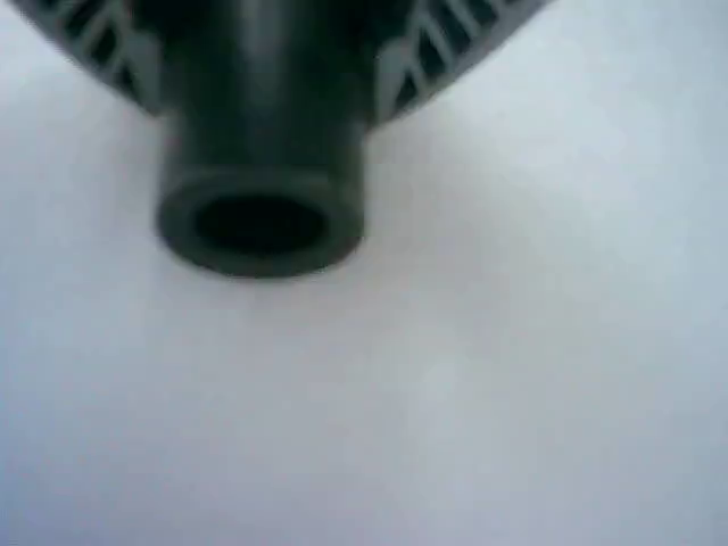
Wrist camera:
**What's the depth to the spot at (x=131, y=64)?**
approximately 2.9 inches

